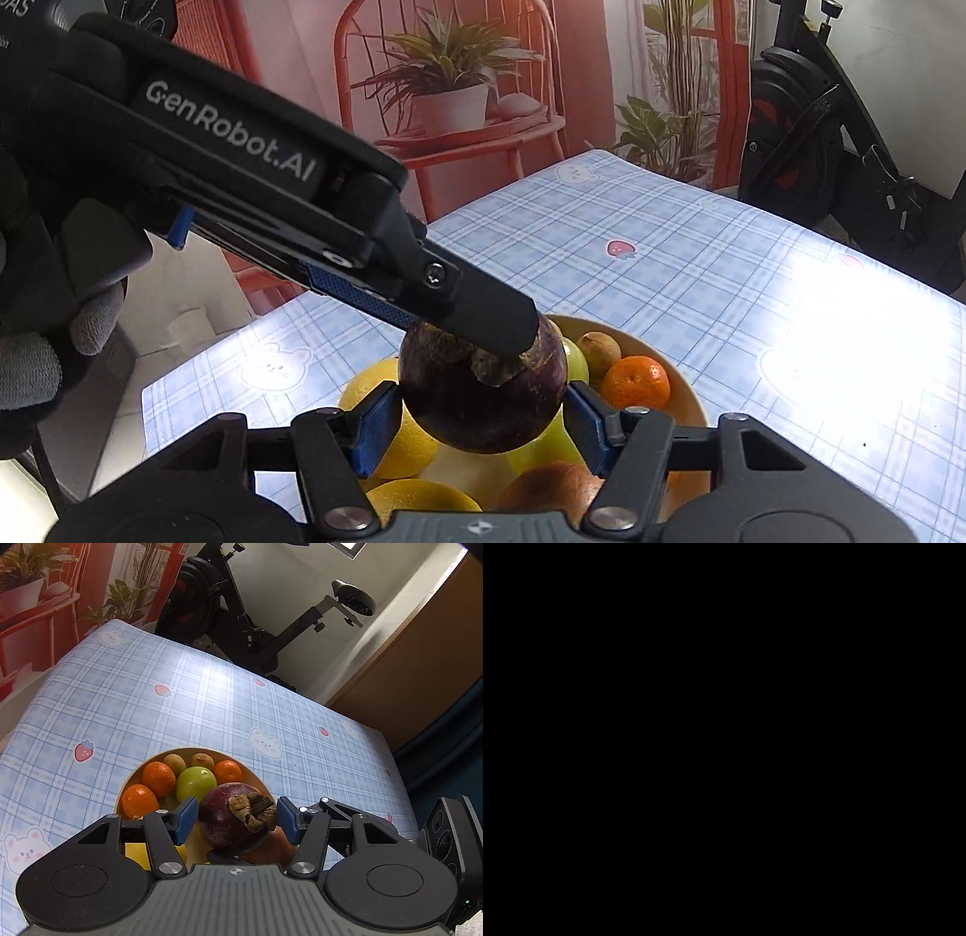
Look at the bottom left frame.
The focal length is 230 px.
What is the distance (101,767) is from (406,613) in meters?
0.90

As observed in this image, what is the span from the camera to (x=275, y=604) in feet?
3.52

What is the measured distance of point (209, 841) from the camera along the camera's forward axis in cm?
14.6

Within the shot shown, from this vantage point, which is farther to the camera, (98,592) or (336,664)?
(336,664)

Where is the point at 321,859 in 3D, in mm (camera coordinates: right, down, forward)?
(28, 37, 63)

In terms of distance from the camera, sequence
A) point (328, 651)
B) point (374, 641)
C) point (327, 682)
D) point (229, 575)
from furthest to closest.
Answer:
point (328, 651) > point (327, 682) > point (229, 575) > point (374, 641)

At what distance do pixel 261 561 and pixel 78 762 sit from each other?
4.266 ft

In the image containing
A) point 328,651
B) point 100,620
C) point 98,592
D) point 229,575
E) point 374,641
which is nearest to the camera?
point 98,592

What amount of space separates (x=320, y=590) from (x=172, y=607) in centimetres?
78.4

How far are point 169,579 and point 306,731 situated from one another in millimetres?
894

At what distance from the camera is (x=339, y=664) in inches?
38.63

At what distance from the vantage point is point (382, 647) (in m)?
0.53

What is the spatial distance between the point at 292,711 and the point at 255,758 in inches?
7.05

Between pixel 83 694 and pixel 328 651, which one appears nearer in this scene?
pixel 83 694

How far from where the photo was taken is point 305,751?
0.40 meters

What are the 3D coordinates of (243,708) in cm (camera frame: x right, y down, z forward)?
(1.4, -6.8, 39.2)

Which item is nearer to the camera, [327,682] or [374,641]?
[374,641]

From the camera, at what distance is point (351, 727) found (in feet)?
1.84

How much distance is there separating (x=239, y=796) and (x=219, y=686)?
29.2 centimetres

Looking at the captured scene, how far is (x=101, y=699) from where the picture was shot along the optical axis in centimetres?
26.9

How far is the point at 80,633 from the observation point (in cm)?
58.0

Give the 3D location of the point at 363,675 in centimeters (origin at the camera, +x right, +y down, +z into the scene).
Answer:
(40.0, -22.4, 60.0)

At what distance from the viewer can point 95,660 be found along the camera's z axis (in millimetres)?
302
